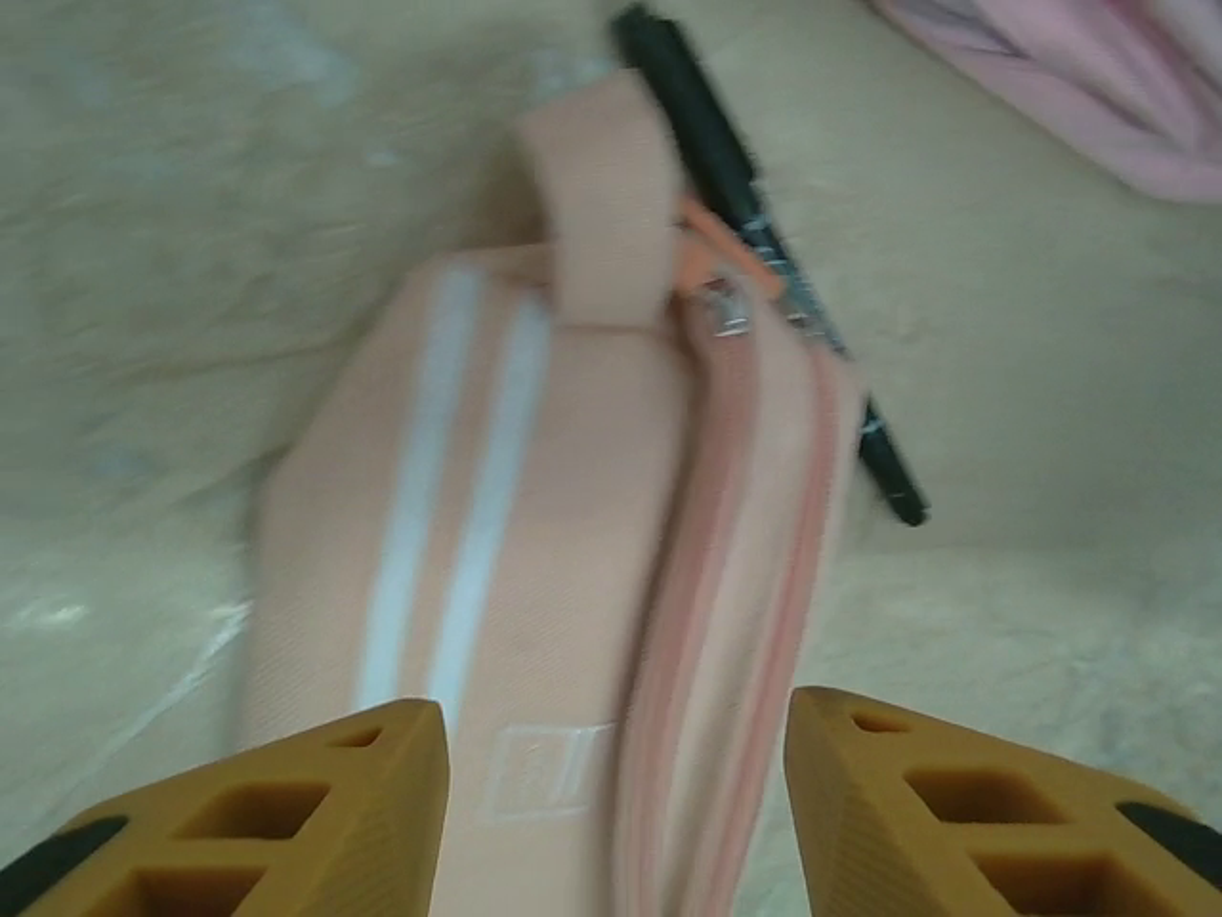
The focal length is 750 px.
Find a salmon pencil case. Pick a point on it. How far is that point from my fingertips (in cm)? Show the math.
Where the fingertips would meet: pixel (609, 725), depth ≈ 9.4 cm
Salmon pencil case: pixel (554, 574), depth ≈ 16.3 cm
Ahead = object depth - fingertip depth = 16.3 - 9.4 = 6.9 cm
Right of the fingertips ≈ -1.1 cm
Down from the fingertips ≈ -0.8 cm
Distance = √(ahead² + right² + down²) = √(6.9² + (-1.1)² + (-0.8)²) = 7.0 cm
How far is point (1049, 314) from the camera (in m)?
0.208
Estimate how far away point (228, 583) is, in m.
0.140
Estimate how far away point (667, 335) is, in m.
0.149
